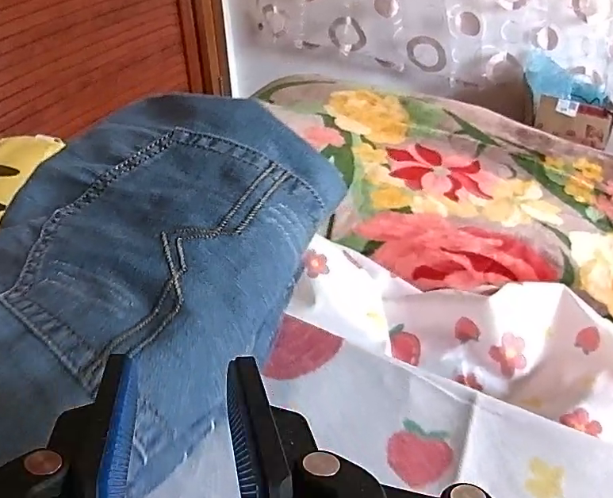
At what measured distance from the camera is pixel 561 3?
1.407 metres

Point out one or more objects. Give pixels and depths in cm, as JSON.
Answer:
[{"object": "floral blanket", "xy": [503, 215], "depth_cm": 86.2}, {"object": "strawberry-print sheet", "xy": [463, 445], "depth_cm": 22.6}]

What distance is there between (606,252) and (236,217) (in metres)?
0.826

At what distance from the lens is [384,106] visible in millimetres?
1134

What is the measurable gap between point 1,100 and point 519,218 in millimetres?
908

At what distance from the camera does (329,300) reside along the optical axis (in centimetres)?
51.6

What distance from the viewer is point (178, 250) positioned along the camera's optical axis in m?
0.195

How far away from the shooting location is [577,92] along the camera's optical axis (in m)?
1.457

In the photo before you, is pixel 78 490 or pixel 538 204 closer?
pixel 78 490

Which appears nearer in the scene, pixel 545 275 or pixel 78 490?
pixel 78 490

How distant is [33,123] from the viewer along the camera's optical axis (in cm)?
72.5

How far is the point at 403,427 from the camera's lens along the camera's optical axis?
23.4 centimetres

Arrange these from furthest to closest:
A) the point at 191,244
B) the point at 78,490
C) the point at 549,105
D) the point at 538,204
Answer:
the point at 549,105, the point at 538,204, the point at 191,244, the point at 78,490

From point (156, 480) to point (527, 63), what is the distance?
1.814 meters

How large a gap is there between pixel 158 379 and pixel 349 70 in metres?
1.894

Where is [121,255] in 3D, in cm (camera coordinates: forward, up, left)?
(19.4, -0.3, 7.5)

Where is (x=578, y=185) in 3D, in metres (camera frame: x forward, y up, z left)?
(0.950, 0.132, -0.596)

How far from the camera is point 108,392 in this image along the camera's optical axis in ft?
0.319
